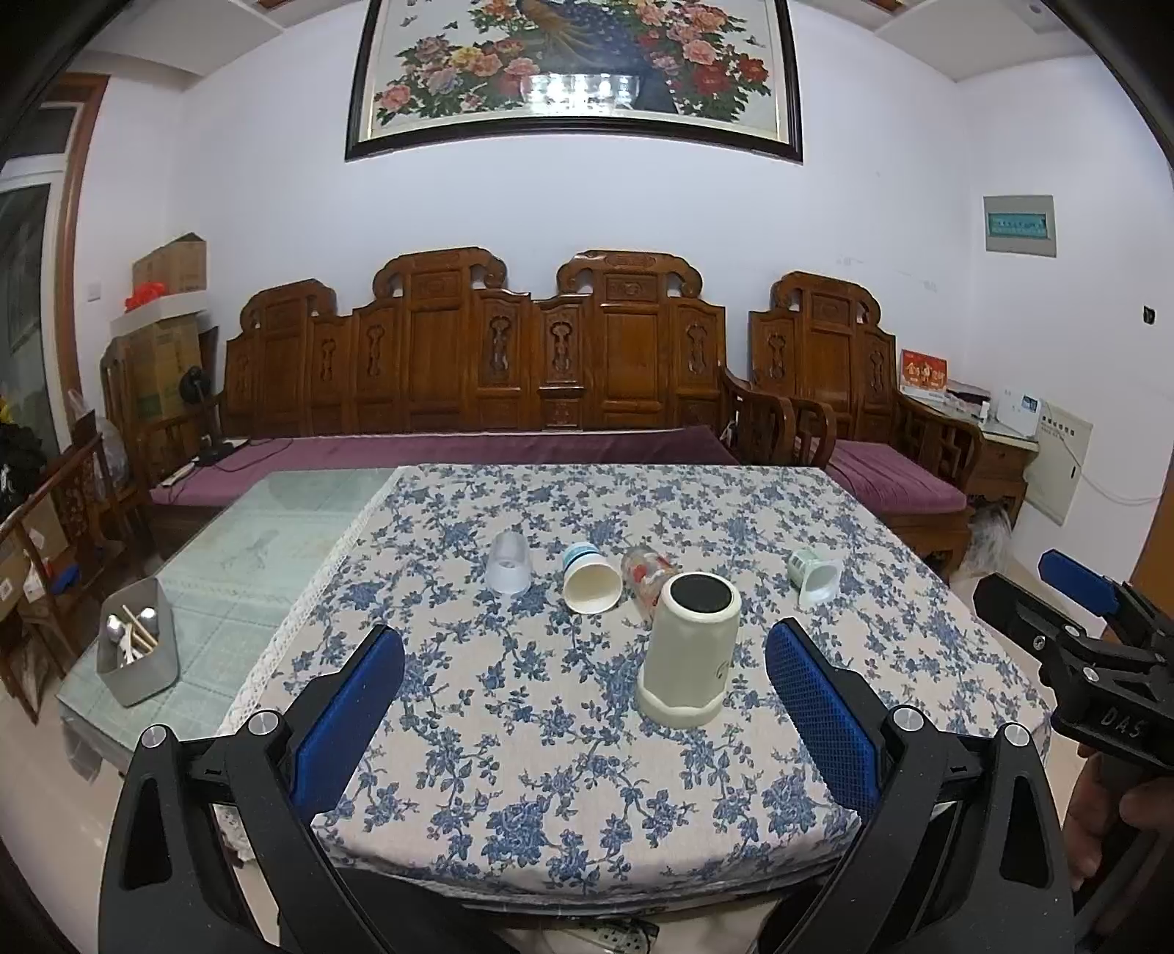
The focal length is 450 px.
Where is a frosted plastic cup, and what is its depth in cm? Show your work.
Position in the image: (507, 571)
Edge pixels: (508, 530), (508, 595)
Size in the image = 595 - 530 = 65 px
Real size: about 8.8 cm
Distance = focal length * real size / size in the image = 450 * 8.8 / 65 = 60.9 cm
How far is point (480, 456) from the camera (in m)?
1.342
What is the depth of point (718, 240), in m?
1.455
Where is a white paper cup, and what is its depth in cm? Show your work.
Position in the image: (593, 588)
Edge pixels: (564, 579), (621, 577)
Size in the image = sqrt((621 - 564)^2 + (579 - 577)^2) = 57 px
Real size: about 6.9 cm
Distance = focal length * real size / size in the image = 450 * 6.9 / 57 = 54.5 cm
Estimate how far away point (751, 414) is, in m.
1.273
